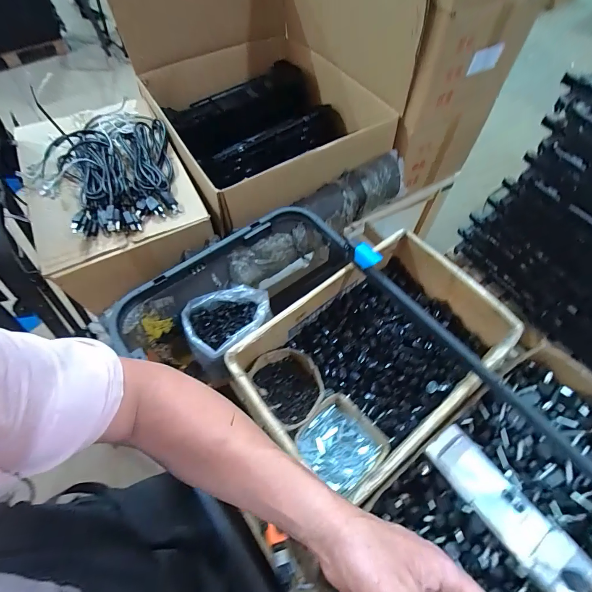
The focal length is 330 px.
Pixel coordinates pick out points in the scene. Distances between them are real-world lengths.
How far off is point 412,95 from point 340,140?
20.0 cm

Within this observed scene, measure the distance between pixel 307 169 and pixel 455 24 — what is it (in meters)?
0.408

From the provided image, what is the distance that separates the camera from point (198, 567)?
1.661 ft

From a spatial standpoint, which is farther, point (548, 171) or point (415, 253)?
point (548, 171)

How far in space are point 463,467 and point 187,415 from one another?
1.901ft

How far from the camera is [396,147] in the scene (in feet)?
2.979

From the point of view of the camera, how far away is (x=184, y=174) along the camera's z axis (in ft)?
2.716

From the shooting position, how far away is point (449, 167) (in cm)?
108.6

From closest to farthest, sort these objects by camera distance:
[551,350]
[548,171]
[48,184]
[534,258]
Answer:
[551,350] → [48,184] → [548,171] → [534,258]

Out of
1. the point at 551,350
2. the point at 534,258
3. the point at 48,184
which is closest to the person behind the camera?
the point at 551,350

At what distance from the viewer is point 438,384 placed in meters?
0.699

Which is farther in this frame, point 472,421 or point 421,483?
point 472,421

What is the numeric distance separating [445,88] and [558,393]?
2.415ft

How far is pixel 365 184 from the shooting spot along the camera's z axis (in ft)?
2.809

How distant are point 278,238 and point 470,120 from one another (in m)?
0.723

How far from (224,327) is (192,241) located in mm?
210

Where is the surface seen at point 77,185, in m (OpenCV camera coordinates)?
(-0.529, -0.267, 0.811)

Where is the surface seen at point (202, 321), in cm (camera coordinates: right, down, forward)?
(-20.4, 5.7, 72.6)

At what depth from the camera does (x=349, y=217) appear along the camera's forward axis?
0.837 m

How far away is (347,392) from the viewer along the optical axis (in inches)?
28.65

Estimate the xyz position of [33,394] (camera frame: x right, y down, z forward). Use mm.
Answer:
(-194, 73, 248)

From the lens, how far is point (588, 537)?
56.3 cm

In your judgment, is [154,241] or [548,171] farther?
[548,171]
